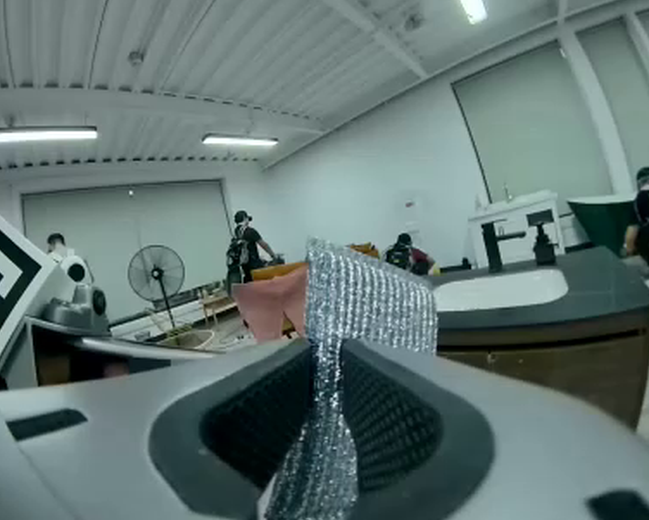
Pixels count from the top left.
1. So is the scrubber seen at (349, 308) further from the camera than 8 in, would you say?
no
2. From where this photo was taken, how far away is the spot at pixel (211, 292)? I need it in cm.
~446.0 cm
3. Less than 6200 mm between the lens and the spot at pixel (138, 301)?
yes
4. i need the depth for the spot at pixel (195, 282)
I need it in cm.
~440.1 cm
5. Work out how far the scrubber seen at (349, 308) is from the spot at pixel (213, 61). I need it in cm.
~274.8 cm
